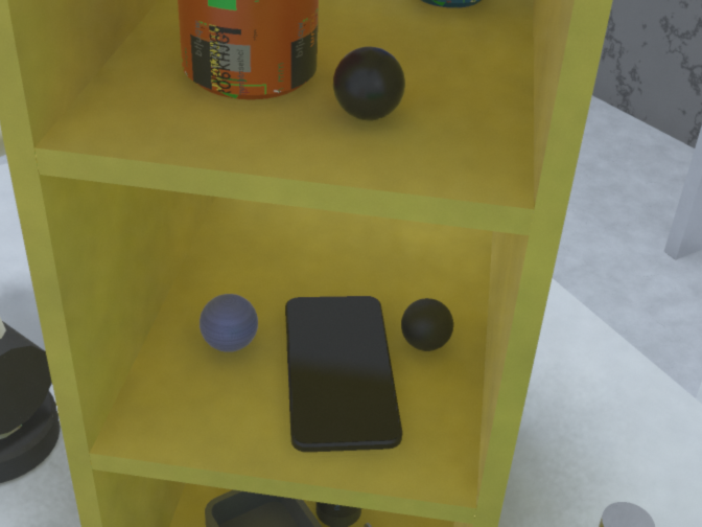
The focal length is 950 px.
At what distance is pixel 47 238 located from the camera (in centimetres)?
52.4

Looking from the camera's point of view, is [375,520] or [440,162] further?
[375,520]

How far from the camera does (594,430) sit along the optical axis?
99.8 cm

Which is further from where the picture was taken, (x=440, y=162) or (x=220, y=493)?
(x=220, y=493)

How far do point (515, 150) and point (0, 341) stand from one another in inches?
21.45

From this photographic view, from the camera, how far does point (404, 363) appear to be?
71.0 cm

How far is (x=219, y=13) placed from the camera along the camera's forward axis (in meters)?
0.507

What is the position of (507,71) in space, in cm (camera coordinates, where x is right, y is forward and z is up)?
(9.7, 58.8, 11.9)

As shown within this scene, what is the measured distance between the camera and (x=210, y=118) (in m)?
0.523

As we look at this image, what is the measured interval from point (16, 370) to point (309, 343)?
0.314 metres

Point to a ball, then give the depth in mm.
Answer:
(369, 83), 502 mm

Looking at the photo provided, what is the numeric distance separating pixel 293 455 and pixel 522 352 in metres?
0.191

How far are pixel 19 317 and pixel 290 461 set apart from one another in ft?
1.924

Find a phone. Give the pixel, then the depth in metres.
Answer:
(340, 375), 0.684 metres

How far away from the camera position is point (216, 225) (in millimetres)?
840

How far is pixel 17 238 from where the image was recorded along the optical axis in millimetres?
1222

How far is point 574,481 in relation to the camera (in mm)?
942

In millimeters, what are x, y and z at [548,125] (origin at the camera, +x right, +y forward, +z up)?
(93, 443, 64)
